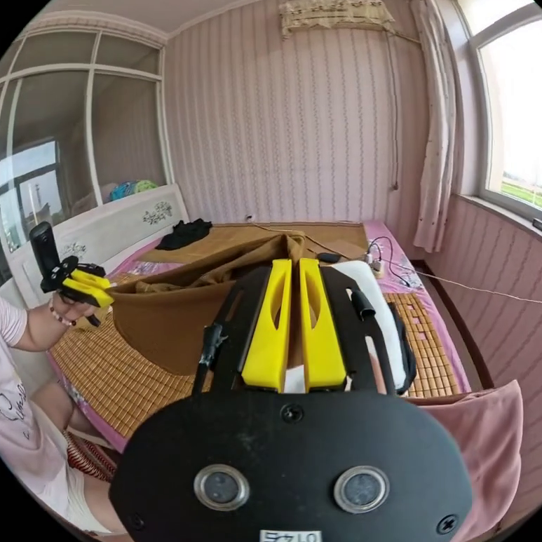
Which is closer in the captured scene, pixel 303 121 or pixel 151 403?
pixel 151 403

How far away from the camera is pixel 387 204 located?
1757 millimetres

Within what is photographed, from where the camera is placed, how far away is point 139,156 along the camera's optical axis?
1966 millimetres

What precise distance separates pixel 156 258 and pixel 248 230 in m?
0.94

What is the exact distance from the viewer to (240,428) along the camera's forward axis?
4.4cm

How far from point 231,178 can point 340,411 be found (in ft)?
7.47

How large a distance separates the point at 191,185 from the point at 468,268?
3.08 m

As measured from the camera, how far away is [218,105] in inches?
61.66

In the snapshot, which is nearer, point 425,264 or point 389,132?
point 389,132

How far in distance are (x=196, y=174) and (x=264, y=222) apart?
39.20 inches

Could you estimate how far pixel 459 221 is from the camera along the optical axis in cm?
126.7

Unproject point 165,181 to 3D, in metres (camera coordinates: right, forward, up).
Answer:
(-1.320, 2.098, 1.060)

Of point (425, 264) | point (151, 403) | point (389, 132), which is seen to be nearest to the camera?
point (151, 403)

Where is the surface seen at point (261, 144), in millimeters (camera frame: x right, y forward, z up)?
(-128, 1737, 1271)

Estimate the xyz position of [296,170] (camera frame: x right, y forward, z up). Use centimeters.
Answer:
(23.9, 182.0, 101.5)

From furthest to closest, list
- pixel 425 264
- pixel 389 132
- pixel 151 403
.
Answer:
pixel 425 264, pixel 389 132, pixel 151 403

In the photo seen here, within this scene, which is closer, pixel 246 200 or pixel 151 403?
pixel 151 403

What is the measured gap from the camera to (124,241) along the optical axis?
162.8 cm

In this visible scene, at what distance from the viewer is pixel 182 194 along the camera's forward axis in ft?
7.38

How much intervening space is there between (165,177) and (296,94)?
1.74 meters

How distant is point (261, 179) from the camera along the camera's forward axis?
76.81 inches

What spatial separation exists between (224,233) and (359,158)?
5.151ft

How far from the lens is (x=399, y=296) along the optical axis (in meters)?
0.86
